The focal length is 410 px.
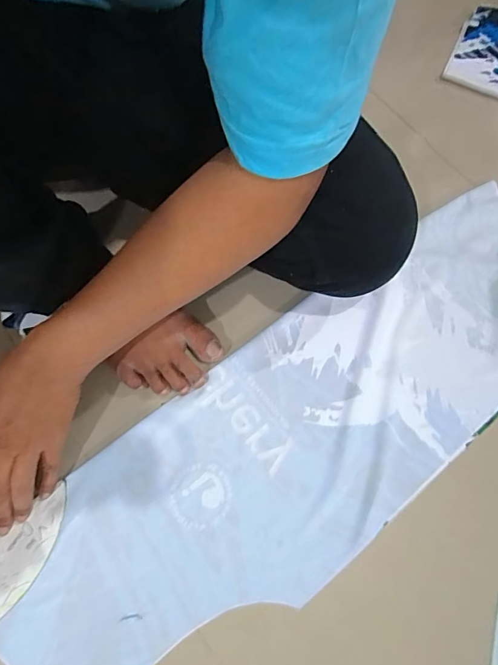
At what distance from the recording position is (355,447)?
0.444m

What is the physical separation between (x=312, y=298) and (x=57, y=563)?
0.391m

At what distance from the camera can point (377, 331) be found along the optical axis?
49.0 cm

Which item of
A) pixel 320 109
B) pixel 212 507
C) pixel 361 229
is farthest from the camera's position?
pixel 212 507

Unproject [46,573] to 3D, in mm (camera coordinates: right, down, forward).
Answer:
(-198, 239, 394)

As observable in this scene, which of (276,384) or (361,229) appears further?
(276,384)

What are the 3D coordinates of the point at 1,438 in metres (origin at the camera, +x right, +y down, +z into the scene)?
(-0.229, 0.100, 0.379)

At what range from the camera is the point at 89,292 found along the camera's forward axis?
1.173ft

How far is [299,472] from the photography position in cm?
43.8

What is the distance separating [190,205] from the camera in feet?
1.026

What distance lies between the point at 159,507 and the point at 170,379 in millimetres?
134

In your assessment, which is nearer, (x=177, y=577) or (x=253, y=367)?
(x=177, y=577)

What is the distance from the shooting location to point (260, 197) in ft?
0.956

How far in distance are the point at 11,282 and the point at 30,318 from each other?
191 millimetres

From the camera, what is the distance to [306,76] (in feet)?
0.765

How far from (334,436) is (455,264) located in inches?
10.40

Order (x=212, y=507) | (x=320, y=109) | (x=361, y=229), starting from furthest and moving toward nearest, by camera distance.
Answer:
(x=212, y=507) → (x=361, y=229) → (x=320, y=109)

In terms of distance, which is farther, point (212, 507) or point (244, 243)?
point (212, 507)

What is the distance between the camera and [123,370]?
1.498ft

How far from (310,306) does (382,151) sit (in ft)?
0.585

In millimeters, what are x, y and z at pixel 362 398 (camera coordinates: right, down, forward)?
(128, 77, 463)

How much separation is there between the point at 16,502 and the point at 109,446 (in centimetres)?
9.8

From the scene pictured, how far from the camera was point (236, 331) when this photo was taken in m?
0.498
